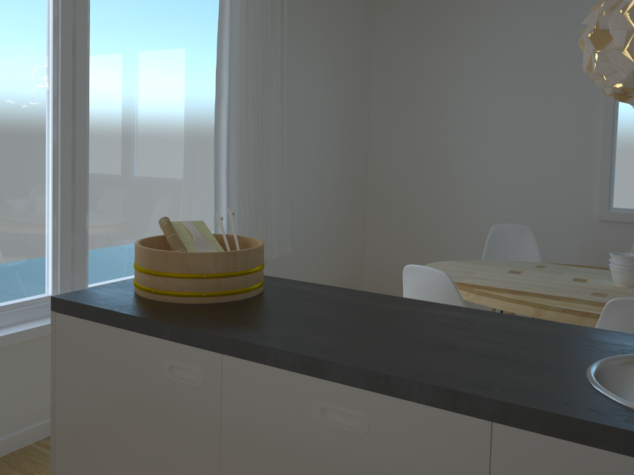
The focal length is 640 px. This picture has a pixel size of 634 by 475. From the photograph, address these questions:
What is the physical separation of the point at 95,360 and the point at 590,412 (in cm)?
118

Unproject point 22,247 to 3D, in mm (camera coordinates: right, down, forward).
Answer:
(-1343, 44, 2889)

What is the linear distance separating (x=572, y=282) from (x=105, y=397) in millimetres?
2442

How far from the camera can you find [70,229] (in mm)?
3063

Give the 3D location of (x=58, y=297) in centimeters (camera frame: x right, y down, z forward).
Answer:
(-70, 16, 173)

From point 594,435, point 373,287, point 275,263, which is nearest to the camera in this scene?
point 594,435

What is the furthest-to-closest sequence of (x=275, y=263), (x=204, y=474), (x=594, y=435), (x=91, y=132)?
(x=275, y=263) > (x=91, y=132) > (x=204, y=474) > (x=594, y=435)

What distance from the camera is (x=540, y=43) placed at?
4.76 metres

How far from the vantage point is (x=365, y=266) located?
226 inches

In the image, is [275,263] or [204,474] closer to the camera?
[204,474]

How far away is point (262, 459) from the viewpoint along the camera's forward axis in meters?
1.41

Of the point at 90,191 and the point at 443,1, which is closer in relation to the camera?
the point at 90,191

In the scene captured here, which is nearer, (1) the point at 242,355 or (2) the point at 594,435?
(2) the point at 594,435

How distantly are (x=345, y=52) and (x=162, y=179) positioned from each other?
218cm

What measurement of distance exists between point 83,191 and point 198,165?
88 cm

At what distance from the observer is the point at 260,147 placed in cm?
403

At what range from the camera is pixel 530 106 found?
4.85 metres

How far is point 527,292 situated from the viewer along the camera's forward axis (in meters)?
3.01

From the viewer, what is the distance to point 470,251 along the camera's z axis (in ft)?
17.2

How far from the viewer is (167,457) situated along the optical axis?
1564mm

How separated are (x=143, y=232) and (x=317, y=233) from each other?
5.70 feet

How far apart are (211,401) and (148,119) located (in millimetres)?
2333

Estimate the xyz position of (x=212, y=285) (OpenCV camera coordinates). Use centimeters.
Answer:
(-28, 13, 171)
